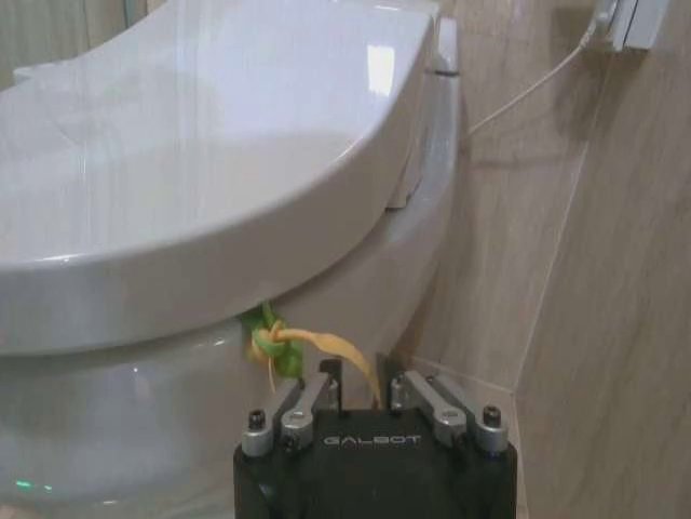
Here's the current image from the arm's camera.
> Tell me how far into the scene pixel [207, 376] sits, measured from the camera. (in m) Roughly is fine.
Around 0.21 m.
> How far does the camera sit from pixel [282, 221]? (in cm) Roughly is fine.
About 21 cm.
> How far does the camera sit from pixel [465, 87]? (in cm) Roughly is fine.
It's roughly 66 cm from the lens.
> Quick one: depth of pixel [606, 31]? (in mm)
The depth is 526 mm.
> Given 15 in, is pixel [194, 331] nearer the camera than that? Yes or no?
Yes
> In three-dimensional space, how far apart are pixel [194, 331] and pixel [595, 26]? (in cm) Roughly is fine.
About 66 cm.
